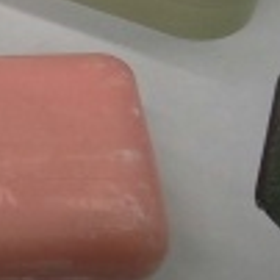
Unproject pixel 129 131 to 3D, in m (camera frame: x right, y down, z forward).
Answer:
(-0.003, -0.002, 0.138)

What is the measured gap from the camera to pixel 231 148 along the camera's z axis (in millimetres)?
177

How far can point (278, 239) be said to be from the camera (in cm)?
16.5

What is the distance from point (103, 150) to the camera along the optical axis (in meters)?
0.133

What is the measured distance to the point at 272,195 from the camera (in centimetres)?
10.6

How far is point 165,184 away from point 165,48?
1.85 inches

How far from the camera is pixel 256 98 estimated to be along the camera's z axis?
0.188m

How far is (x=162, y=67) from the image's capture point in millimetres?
187

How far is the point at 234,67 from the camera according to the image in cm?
19.3

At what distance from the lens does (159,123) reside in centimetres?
17.7

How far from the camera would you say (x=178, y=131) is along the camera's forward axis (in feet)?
0.579

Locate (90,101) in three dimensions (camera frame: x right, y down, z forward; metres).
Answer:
(-0.011, -0.009, 0.140)

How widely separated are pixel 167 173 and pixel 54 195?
0.162 ft

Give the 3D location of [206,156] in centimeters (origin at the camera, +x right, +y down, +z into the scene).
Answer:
(1.7, 0.4, 17.4)
